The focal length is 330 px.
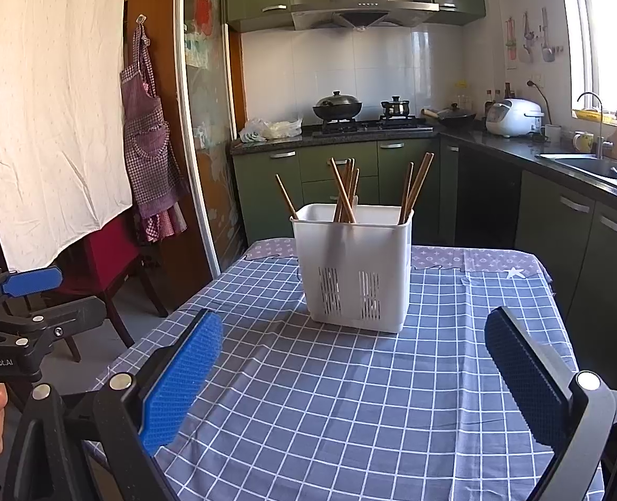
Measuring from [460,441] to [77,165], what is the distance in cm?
127.1

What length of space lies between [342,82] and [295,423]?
2.32 meters

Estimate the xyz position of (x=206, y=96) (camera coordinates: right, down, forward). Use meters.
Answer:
(-0.562, -0.798, 1.531)

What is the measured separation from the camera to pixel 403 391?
0.32m

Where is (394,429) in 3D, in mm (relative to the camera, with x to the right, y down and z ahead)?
(80, 181, 282)

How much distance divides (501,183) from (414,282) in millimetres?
950

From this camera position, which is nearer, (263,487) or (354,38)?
(263,487)

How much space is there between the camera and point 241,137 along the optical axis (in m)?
2.02

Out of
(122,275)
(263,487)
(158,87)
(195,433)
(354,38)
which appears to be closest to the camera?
(263,487)

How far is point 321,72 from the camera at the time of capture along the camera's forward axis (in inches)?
83.16

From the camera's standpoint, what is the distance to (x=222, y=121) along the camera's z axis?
5.903 feet

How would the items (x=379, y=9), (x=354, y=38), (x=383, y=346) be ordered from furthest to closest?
(x=354, y=38) > (x=379, y=9) > (x=383, y=346)

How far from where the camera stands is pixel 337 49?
2036mm

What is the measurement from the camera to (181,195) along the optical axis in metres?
1.41

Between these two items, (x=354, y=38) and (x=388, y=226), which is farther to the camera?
(x=354, y=38)

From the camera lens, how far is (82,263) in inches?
47.95

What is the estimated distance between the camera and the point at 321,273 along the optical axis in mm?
413

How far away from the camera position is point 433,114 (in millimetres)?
1800

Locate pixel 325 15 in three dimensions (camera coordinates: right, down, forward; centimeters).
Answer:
(6.4, -148.4, 167.1)

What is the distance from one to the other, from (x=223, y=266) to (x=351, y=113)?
1.22m

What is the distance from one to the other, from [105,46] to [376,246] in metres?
1.42

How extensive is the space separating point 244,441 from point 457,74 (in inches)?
104.37

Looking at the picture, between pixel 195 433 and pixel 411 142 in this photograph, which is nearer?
pixel 195 433
